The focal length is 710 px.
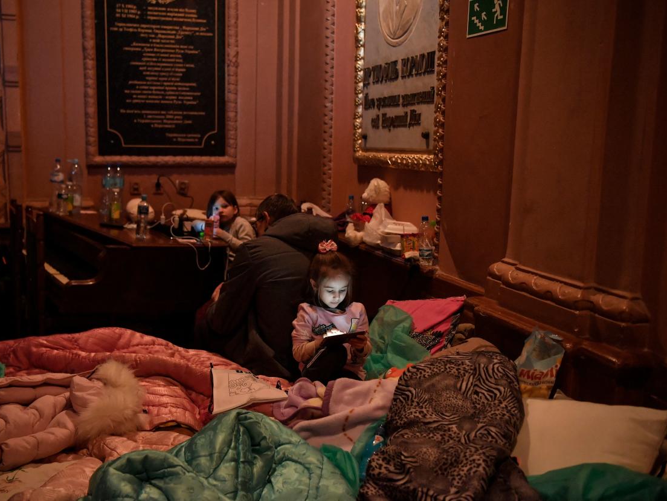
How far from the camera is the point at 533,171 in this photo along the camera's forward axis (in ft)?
8.02

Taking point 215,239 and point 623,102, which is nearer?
point 623,102

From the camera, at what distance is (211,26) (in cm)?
515

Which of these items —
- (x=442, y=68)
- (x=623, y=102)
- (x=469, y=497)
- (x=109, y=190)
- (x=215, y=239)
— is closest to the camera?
(x=469, y=497)

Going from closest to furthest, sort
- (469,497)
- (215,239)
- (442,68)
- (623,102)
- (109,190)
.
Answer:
(469,497) → (623,102) → (442,68) → (215,239) → (109,190)

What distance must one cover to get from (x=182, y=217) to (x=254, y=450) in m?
2.60

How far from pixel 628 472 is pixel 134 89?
4304 millimetres

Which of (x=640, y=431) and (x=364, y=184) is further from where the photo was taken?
(x=364, y=184)

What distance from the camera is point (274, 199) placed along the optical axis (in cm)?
341

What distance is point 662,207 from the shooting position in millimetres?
2104

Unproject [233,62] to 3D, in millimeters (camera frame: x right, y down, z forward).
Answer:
(-744, -1396, 5242)

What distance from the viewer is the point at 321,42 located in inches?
189

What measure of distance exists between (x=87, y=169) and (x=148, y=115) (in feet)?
1.90

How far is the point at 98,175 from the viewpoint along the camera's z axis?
199 inches

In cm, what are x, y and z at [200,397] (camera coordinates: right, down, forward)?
(-51, 56, 269)

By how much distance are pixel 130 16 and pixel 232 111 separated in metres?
0.97

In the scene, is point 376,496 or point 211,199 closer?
point 376,496

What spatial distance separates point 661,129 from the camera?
2.08 metres

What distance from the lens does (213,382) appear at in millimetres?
2604

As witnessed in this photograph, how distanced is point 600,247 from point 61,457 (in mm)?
1780

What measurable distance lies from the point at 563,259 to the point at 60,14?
3921 millimetres

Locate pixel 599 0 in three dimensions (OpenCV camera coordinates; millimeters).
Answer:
(807, -756, 2163)

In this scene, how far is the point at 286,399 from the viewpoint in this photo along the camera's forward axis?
2.47 metres
